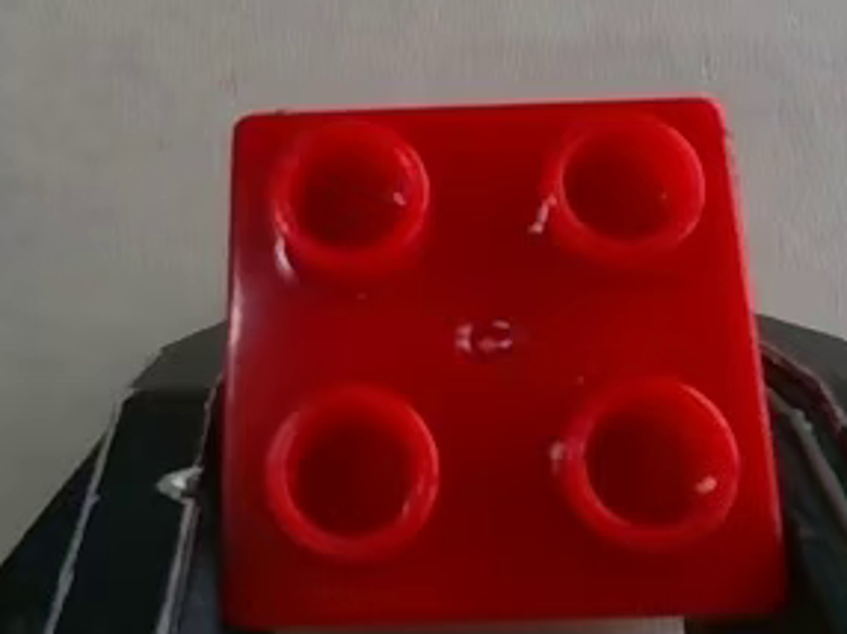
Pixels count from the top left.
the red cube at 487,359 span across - 0.032 m
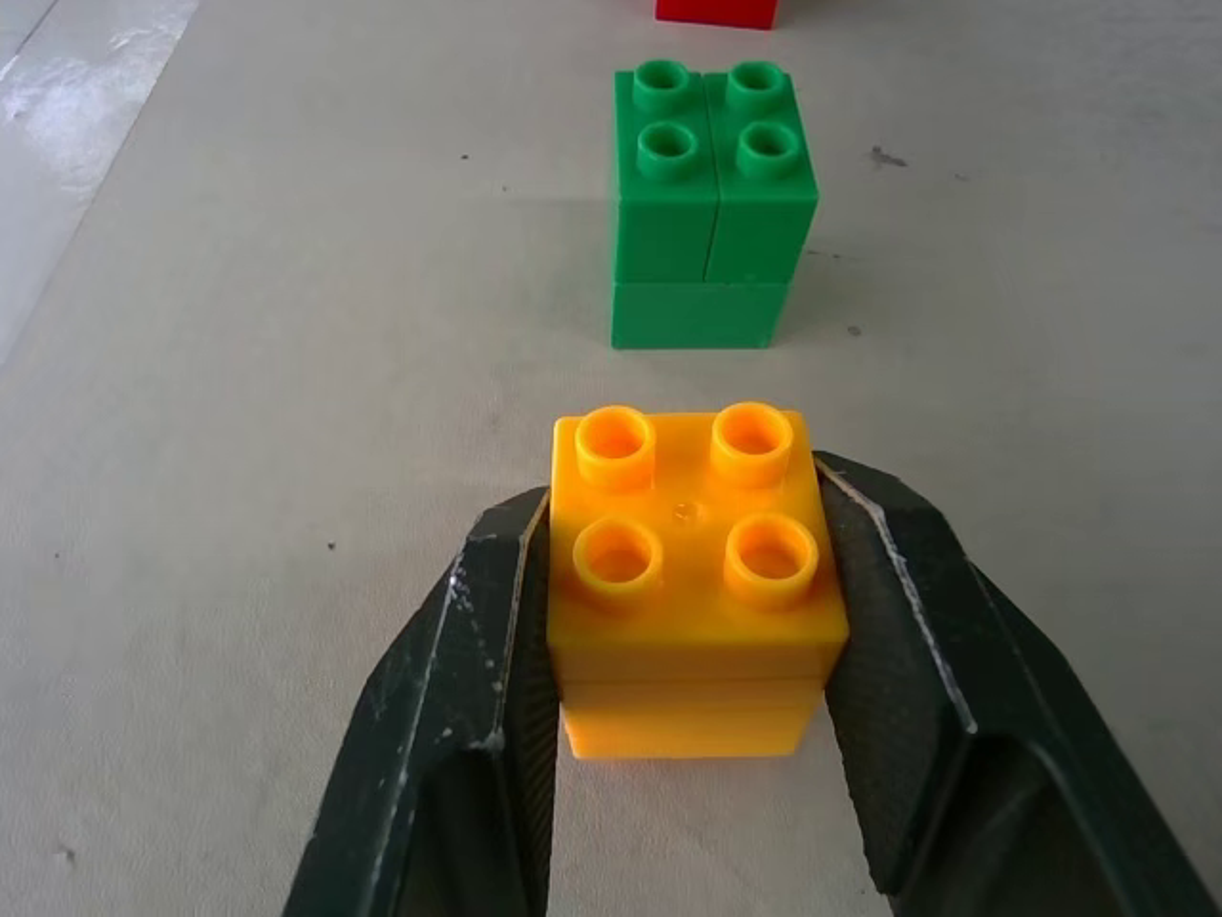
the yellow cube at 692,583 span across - 0.031 m
